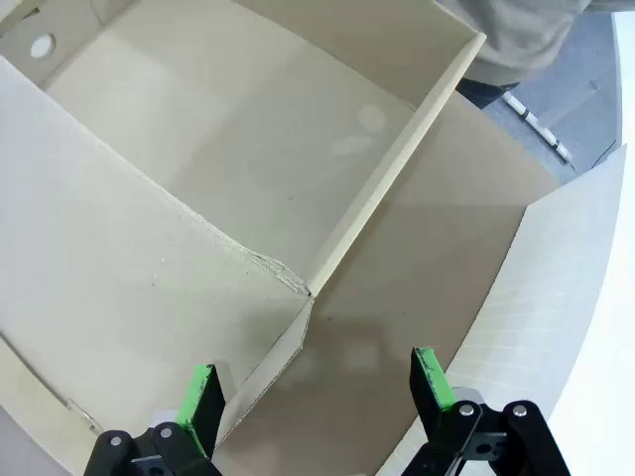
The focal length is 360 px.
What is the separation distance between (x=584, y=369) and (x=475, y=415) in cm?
10.4

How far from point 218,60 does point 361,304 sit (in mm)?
247

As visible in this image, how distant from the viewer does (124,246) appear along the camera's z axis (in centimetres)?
14.9

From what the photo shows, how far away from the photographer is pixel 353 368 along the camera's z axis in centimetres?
25.9

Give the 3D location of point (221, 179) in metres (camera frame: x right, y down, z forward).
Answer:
(-0.075, -0.050, 0.269)

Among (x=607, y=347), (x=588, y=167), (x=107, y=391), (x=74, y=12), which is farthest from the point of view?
(x=588, y=167)

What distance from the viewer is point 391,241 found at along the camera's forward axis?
28.3 cm

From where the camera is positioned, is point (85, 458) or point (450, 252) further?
point (450, 252)

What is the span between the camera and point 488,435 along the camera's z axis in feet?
0.274

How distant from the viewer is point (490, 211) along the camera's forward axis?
30.3cm

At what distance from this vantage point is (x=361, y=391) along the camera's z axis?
256mm

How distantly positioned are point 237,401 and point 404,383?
0.157 metres

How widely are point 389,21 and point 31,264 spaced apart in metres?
0.301

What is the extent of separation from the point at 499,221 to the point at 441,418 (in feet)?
0.853

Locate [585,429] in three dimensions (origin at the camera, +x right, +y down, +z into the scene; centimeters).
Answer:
(14.1, 9.8, 13.4)

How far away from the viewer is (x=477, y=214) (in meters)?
0.300

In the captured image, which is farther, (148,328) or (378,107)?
(378,107)

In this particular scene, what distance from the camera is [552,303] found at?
0.619ft

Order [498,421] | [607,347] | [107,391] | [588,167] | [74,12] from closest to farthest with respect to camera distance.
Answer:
[498,421], [607,347], [107,391], [74,12], [588,167]

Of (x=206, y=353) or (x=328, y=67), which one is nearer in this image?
(x=206, y=353)

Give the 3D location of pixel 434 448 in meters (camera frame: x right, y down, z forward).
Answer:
(0.029, 0.051, 0.077)

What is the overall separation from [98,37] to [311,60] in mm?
224

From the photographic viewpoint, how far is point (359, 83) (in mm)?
307
